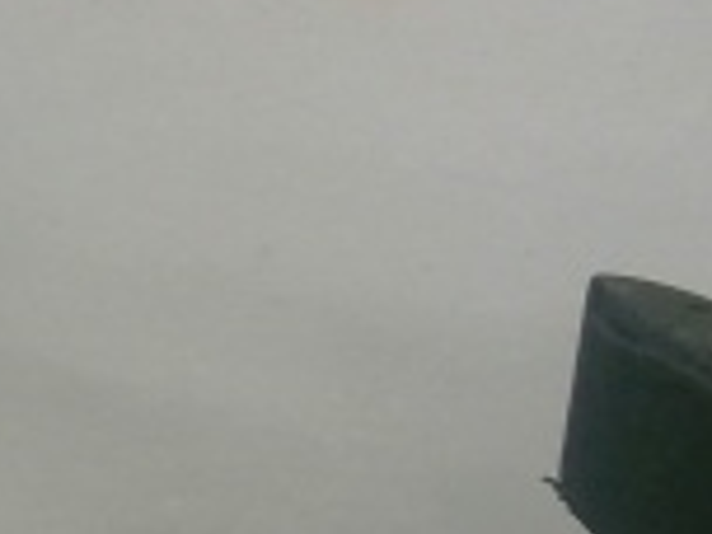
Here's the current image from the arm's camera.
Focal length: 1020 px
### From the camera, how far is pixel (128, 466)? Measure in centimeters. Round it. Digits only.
17

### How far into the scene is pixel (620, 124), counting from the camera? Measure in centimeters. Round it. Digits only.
23

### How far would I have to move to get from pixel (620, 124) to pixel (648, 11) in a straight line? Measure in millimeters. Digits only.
42

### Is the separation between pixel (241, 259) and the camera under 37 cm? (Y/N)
Y

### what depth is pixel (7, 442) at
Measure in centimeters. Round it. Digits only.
17

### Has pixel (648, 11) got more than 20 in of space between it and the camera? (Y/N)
N

